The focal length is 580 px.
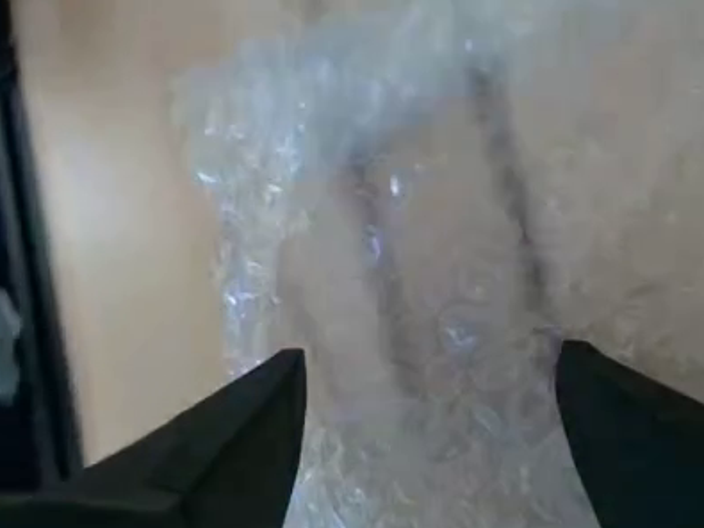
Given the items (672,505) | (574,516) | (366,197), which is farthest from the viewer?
(366,197)

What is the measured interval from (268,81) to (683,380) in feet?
0.354

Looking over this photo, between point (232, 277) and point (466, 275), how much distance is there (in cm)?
5.7

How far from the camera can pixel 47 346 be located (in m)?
0.167

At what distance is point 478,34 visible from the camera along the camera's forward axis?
0.115 m

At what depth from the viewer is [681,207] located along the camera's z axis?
3.72 inches

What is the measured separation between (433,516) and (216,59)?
0.117m

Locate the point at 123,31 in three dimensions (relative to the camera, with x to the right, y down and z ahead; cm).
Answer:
(-6.2, -6.4, 16.4)

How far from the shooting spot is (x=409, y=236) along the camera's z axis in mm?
118

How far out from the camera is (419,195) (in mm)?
118

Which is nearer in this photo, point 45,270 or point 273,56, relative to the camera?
point 273,56

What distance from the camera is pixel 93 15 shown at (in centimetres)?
17.1

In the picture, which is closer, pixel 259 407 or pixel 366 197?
pixel 259 407

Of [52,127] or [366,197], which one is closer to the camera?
[366,197]

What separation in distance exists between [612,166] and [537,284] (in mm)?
25

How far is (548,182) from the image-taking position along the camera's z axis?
0.347 feet

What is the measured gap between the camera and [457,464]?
110 mm

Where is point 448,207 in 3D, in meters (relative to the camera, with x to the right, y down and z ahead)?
(0.019, -0.011, 0.115)

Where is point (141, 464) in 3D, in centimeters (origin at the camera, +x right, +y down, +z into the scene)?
(-2.2, 2.1, 6.2)

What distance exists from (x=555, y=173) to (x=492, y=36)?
3.1 cm

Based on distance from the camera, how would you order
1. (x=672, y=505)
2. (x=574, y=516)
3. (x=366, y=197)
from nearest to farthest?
1. (x=672, y=505)
2. (x=574, y=516)
3. (x=366, y=197)

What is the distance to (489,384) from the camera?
10.8cm

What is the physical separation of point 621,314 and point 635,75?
42mm
